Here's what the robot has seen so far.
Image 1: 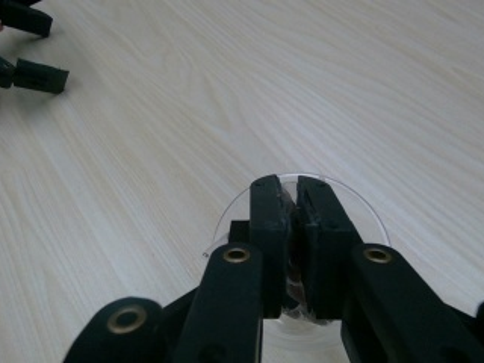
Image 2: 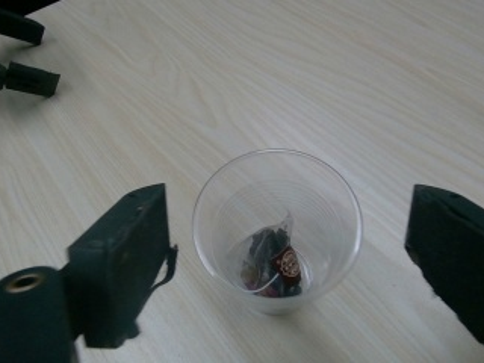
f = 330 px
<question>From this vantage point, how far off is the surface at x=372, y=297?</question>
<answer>204 mm.</answer>
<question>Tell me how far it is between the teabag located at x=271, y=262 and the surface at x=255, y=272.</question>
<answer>11 mm.</answer>
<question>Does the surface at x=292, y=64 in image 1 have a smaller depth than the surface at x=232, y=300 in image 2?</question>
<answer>No.</answer>
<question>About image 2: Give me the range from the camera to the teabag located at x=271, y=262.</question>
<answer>191 mm.</answer>
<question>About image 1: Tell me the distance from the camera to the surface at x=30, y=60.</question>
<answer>348 mm.</answer>
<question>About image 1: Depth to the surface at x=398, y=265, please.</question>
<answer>68 mm.</answer>
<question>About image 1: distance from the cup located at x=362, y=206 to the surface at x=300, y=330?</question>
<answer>95 mm.</answer>
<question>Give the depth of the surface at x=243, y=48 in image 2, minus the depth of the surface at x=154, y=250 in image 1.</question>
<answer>105 mm.</answer>
